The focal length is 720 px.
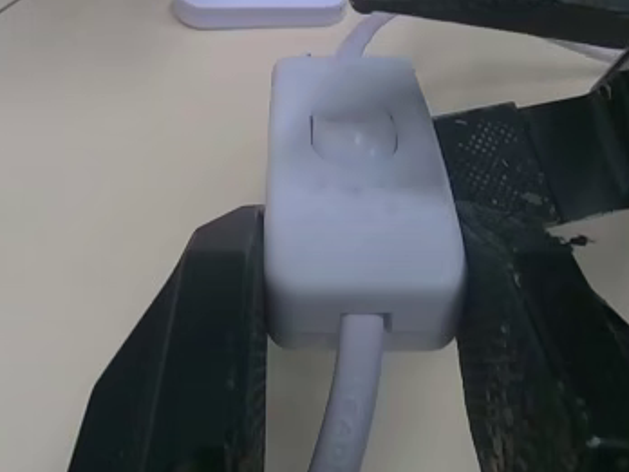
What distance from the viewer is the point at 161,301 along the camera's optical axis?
0.07 m

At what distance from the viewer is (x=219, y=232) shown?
3.34 inches

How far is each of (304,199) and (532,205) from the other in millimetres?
69

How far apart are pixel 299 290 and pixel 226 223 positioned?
0.01 m

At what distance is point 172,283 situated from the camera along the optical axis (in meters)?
0.07

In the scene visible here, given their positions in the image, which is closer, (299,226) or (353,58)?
(299,226)

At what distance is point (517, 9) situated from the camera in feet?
0.23

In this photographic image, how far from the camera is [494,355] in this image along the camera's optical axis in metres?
0.08

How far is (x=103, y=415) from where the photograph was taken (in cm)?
6.4

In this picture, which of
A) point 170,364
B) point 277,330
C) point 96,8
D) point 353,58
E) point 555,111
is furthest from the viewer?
point 96,8

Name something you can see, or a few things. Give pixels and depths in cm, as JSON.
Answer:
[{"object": "switch", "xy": [358, 199], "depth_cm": 8.9}]

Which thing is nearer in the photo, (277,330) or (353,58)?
(277,330)

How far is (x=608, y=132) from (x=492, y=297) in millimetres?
85

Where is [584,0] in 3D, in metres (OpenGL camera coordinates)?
(0.026, 0.023, -0.067)

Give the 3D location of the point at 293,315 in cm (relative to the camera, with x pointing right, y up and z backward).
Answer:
(-0.2, -0.9, -8.6)

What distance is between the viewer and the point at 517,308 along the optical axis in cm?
7.1

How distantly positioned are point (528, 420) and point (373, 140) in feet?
0.13

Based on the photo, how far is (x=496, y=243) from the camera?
80mm
